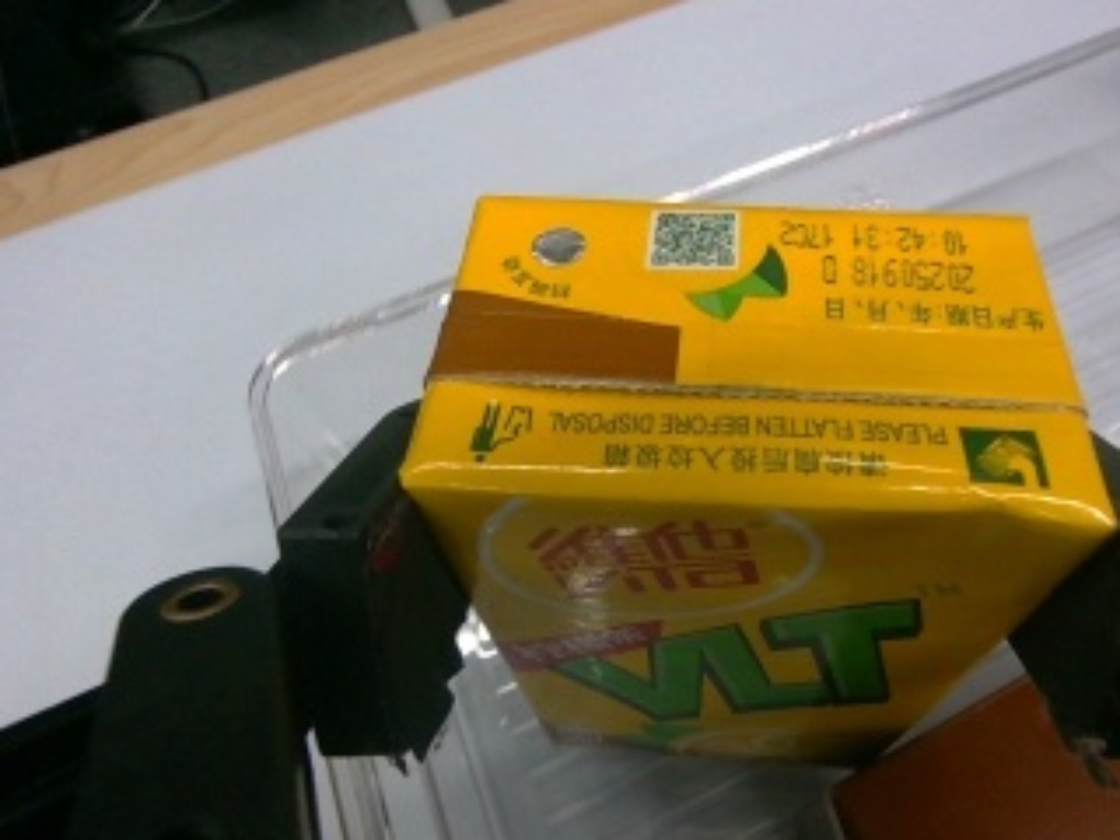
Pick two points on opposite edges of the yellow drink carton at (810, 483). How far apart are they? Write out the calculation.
Physical span ≈ 6.5 cm
Edge pixels: (404, 467), (1107, 495)
Span in the image = √((1107 - 404)² + (495 - 467)²) = 704 px
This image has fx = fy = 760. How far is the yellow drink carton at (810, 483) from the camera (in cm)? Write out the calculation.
Distance = focal length × physical span / span in the image = 760 × 6.5 / 704 = 7.0 cm
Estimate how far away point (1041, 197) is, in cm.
25.2
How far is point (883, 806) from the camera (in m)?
0.111
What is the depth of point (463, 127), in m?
0.292
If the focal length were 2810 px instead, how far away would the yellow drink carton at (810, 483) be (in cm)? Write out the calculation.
Distance = focal length × physical span / span in the image = 2810 × 6.5 / 704 = 25.9 cm
